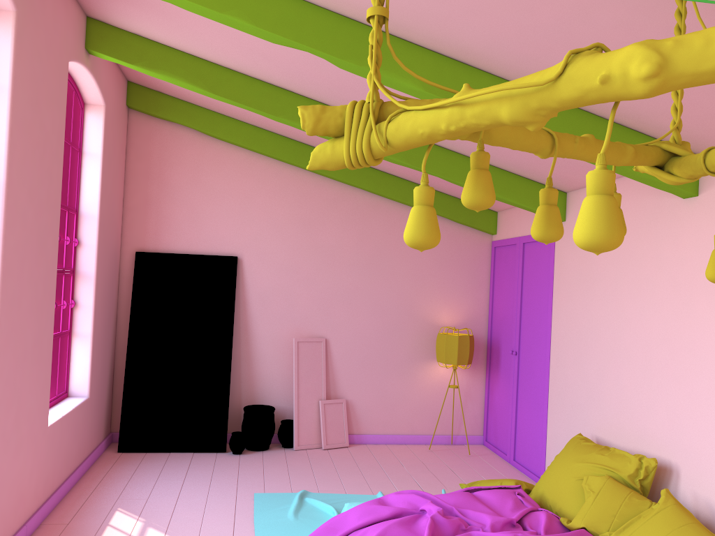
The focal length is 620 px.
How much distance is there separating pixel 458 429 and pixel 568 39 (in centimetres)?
550

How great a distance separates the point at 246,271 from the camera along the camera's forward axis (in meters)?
7.36

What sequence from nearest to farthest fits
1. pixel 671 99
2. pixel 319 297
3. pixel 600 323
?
pixel 671 99, pixel 600 323, pixel 319 297

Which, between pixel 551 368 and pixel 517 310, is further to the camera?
pixel 517 310

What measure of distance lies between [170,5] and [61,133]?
51.3 inches

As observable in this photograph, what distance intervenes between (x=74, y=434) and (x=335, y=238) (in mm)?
3547

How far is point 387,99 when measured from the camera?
5.04 meters

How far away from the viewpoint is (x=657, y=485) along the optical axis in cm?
449

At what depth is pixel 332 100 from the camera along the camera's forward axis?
5504 mm

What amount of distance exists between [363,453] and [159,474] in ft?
7.52

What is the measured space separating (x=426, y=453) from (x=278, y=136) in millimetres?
4117

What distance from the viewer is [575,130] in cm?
408

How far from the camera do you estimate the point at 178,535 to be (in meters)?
4.62

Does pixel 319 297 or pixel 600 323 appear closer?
pixel 600 323

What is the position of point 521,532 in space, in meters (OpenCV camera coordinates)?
(1.04, 1.62, 3.91)

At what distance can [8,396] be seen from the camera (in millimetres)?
4019

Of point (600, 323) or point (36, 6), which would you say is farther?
point (600, 323)

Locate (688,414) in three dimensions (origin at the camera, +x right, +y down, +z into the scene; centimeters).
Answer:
(225, 95, 421)

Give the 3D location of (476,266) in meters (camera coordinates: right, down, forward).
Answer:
(1.51, -0.11, 7.83)

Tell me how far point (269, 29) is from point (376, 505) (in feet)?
10.5

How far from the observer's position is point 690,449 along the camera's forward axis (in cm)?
418

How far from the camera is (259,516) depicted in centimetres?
506

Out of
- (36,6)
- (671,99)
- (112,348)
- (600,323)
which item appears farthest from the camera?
(112,348)
